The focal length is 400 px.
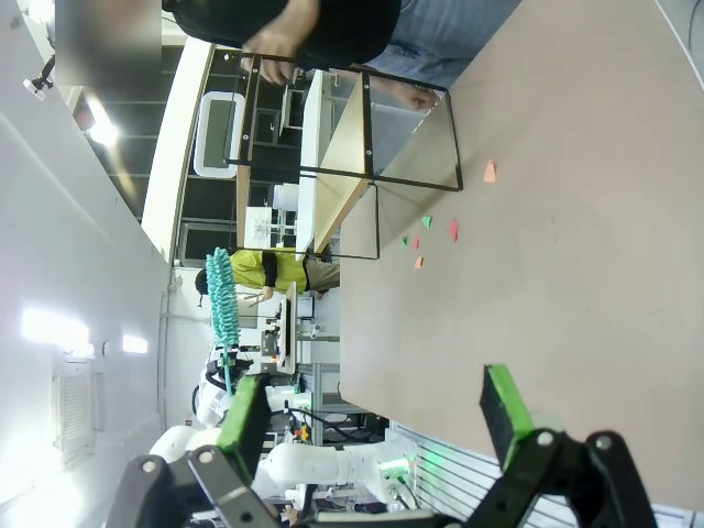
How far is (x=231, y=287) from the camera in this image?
106.6cm

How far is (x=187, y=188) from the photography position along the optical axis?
515.3 cm

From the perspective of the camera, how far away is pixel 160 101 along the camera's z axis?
4.843 meters

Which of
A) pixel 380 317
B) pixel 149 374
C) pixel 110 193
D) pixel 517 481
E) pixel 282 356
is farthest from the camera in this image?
pixel 149 374

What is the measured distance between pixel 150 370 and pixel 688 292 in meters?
5.283

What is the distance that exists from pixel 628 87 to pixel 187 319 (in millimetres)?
5381

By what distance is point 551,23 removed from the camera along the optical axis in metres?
0.369

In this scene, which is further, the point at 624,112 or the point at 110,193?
the point at 110,193

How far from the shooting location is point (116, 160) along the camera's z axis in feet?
15.420

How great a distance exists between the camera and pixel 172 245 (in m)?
4.949

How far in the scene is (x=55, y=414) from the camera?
2.138 m

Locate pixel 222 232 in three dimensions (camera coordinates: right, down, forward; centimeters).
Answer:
(-181.7, -54.5, 528.7)

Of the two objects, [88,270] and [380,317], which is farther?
[88,270]

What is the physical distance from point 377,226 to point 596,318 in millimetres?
703

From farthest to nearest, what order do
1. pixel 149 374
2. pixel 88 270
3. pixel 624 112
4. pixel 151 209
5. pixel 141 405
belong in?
pixel 151 209 → pixel 149 374 → pixel 141 405 → pixel 88 270 → pixel 624 112

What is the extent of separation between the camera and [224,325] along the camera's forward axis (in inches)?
40.83

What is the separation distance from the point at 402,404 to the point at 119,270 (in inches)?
148.01

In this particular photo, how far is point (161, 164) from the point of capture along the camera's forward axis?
4894 mm

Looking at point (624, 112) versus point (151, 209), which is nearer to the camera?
point (624, 112)

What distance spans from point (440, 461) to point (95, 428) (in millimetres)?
3268

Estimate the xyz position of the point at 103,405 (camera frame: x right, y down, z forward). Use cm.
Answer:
(-232.6, 124.8, 302.8)

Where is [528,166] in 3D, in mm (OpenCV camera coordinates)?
(214, -128, 438)

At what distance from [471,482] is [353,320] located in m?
0.577
